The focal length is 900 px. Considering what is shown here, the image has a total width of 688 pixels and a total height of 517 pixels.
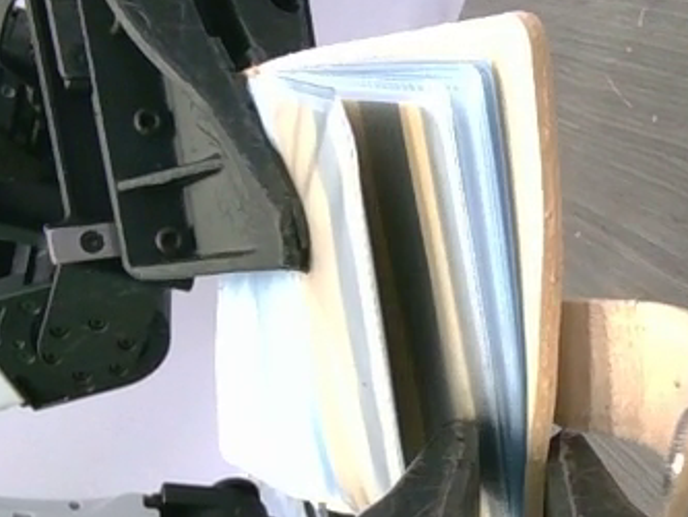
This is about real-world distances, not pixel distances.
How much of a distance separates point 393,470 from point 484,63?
0.07 metres

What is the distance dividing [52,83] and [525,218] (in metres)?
0.16

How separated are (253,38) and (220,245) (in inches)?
1.98

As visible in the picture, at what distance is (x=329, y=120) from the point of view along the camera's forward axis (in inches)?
6.40

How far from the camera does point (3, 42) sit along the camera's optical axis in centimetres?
30.5

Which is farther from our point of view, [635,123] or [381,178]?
[635,123]

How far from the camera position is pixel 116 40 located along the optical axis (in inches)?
9.41

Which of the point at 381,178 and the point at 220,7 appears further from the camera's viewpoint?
the point at 220,7

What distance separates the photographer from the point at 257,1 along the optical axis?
0.23 metres

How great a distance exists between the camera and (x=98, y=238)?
0.825 feet

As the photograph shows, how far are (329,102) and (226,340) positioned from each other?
0.287 feet

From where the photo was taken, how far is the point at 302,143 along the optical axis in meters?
0.18

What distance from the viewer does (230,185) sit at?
0.20 metres

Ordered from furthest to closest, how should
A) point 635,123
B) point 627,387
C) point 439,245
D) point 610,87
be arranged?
1. point 610,87
2. point 635,123
3. point 439,245
4. point 627,387

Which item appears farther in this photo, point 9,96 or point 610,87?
point 610,87

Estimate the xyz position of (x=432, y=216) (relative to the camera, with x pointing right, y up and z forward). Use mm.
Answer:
(15, 7, 143)

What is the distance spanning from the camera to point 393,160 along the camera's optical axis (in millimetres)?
150

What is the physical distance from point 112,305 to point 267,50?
0.498 feet

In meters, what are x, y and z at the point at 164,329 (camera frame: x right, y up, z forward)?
(-0.066, -0.028, 0.360)

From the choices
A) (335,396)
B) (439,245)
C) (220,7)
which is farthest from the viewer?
(220,7)

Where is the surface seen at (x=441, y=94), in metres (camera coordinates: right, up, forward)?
(0.015, 0.025, 0.139)

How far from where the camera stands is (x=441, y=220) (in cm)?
14.1

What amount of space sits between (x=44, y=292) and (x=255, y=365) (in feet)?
0.50
